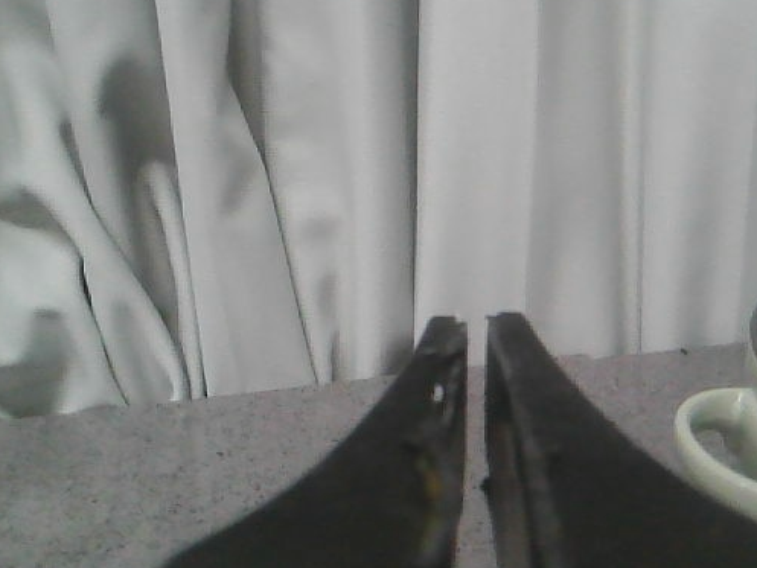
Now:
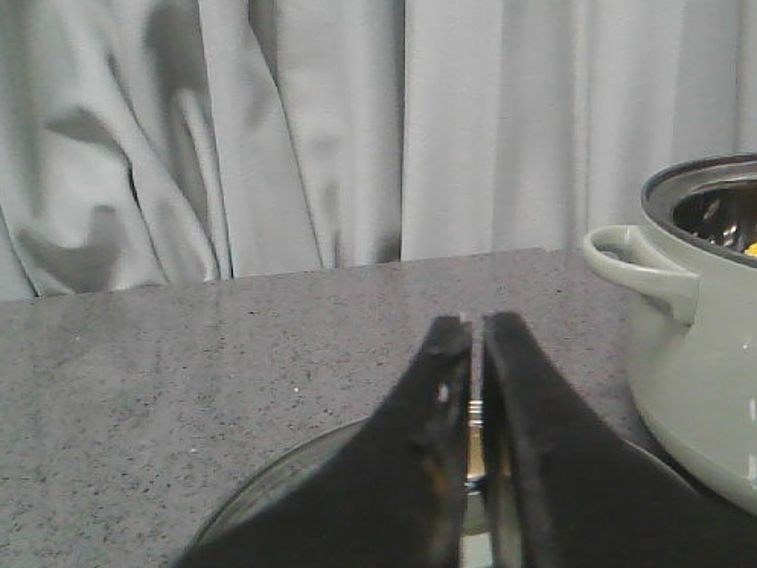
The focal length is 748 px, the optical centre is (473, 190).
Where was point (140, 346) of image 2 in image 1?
[68, 504]
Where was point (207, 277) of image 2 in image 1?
[175, 397]
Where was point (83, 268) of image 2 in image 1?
[22, 387]
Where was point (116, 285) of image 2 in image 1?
[62, 407]
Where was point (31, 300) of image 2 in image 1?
out of view
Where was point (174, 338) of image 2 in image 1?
[113, 492]
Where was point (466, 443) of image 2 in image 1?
on the gripper
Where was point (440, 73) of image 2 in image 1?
[463, 141]
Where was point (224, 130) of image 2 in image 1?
[195, 214]
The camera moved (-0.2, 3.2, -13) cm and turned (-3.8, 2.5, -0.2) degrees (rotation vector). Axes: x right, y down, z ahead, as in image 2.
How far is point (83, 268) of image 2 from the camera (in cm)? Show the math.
Same point in image 1: (22, 387)
Lens distortion: small
Without the rotation = (22, 387) rotated by (3.8, -2.5, 0.2) degrees = (-17, 338)
Parallax in x = -17 - 83 = -100 px
Pixels from centre = -17 - 473 = -490 px
Depth = (focal length · move right - pixels from centre · move ahead) / parallax = (748 · (-0.2) - (-490) · (-13)) / (-100) = (-149.6 - 6370) / (-100) = -6519.6 / (-100) = 65.2 cm
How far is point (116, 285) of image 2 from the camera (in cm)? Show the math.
Same point in image 1: (62, 407)
Lens distortion: small
Without the rotation = (62, 407) rotated by (3.8, -2.5, 0.2) degrees = (25, 357)
Parallax in x = 25 - 116 = -91 px
Pixels from centre = 25 - 473 = -448 px
Depth = (focal length · move right - pixels from centre · move ahead) / parallax = (748 · (-0.2) - (-448) · (-13)) / (-91) = (-149.6 - 5824) / (-91) = -5973.6 / (-91) = 65.6 cm
